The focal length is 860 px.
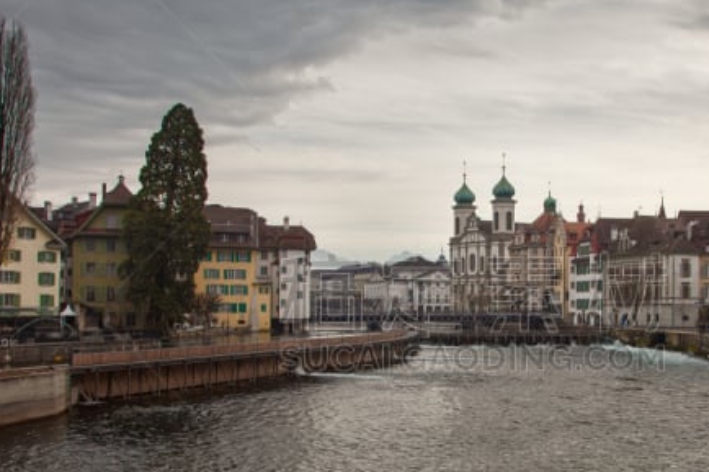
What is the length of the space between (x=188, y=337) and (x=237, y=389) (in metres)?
14.4

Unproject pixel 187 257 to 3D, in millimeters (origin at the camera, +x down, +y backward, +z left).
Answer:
(1725, -66791, 12290)

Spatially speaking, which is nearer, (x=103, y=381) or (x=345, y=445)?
(x=345, y=445)

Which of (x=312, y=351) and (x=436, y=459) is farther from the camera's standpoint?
(x=312, y=351)

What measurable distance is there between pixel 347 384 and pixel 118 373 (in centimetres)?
1580

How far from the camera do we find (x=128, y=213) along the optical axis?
69465mm

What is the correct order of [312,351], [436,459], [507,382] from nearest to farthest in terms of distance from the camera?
[436,459]
[507,382]
[312,351]

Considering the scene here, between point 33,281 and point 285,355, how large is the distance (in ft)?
79.9

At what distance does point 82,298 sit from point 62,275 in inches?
169

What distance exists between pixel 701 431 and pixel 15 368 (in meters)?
32.2

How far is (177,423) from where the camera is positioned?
3995 cm

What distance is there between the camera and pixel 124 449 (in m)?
33.0

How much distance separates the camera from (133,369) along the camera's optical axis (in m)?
50.8

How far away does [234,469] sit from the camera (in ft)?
96.1

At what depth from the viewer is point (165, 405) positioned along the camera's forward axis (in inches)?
1845

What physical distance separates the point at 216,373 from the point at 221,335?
612 inches

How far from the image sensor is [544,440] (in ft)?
111

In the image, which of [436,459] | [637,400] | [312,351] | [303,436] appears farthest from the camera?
[312,351]

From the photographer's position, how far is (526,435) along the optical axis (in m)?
35.4

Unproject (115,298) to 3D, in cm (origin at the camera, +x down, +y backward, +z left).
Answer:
(579, -8121, 2128)

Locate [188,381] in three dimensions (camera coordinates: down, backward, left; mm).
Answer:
(9231, -55614, 10316)

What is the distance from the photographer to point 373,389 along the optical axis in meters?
55.9

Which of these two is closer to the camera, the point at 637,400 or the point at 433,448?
the point at 433,448
